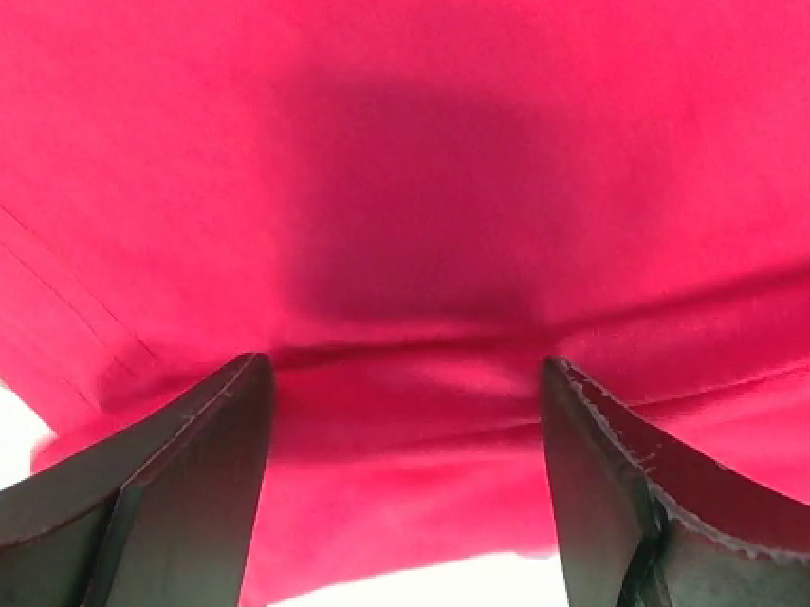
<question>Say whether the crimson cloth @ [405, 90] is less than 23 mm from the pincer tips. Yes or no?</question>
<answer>No</answer>
